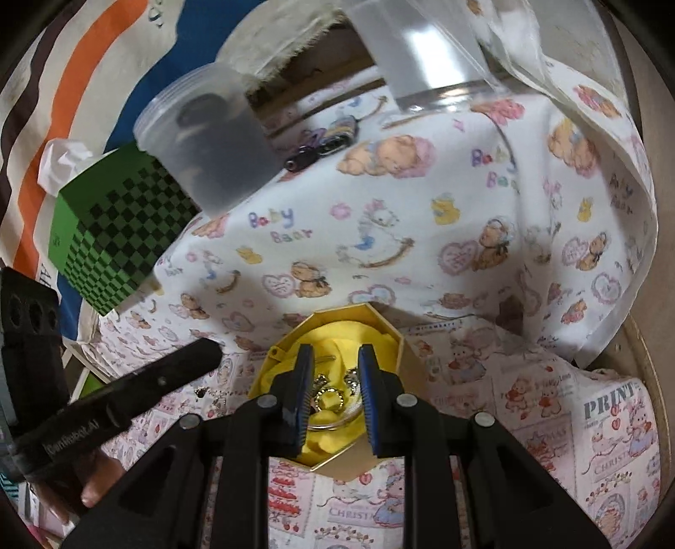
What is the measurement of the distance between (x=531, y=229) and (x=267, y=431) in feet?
0.49

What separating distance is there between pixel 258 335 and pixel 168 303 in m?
0.11

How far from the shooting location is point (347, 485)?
12.7 cm

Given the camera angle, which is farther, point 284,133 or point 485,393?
point 284,133

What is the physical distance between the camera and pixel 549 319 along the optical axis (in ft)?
0.56

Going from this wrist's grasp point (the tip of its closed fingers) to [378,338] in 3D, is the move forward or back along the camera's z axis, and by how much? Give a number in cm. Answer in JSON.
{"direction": "forward", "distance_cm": 3.8}

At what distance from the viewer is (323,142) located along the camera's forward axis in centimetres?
13.4

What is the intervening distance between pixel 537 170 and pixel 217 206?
0.20 meters

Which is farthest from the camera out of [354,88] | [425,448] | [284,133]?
[284,133]

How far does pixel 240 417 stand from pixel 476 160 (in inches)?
5.81

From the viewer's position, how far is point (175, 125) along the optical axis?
0.12 m

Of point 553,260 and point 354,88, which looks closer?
point 553,260

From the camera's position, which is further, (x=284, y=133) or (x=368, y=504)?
(x=284, y=133)

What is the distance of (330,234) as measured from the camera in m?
0.14

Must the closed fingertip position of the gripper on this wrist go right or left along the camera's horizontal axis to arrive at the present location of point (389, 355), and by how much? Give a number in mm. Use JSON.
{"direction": "right", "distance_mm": 32}

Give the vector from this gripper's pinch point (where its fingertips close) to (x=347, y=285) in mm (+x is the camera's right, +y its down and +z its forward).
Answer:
(7, -36, 56)

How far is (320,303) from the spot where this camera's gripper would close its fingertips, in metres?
0.08

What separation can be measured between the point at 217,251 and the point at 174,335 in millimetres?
182

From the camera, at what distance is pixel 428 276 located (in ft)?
0.52

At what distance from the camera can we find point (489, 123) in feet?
0.29

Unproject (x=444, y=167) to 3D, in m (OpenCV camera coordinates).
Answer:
(0.053, -0.057, 0.109)

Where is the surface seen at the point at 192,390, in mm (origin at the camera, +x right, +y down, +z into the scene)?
(-183, 134, 275)

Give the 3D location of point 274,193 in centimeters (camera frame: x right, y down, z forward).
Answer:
(-3.6, -5.3, 14.2)

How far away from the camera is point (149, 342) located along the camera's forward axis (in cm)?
31.2

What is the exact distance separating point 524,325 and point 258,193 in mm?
209

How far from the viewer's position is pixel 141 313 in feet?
0.85

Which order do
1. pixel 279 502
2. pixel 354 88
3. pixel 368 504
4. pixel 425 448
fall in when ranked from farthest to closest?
pixel 354 88
pixel 279 502
pixel 368 504
pixel 425 448
